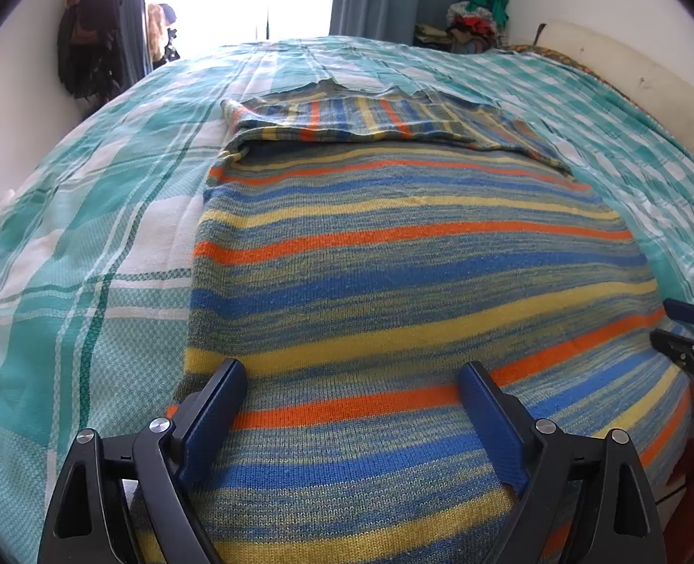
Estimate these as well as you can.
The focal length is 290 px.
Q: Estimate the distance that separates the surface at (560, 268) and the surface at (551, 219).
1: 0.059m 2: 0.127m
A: 1: 0.059m
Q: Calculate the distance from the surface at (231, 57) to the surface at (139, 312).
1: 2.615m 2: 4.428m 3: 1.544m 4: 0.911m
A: 4: 0.911m
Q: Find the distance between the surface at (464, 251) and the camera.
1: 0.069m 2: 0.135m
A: 2: 0.135m
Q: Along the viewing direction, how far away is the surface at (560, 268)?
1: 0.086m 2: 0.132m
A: 2: 0.132m
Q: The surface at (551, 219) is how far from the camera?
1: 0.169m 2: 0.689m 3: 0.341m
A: 1: 0.169m
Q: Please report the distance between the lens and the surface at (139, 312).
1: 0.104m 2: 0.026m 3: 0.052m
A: 1: 0.104m
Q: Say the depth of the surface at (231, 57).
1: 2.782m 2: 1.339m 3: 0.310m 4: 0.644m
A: 4: 0.644m
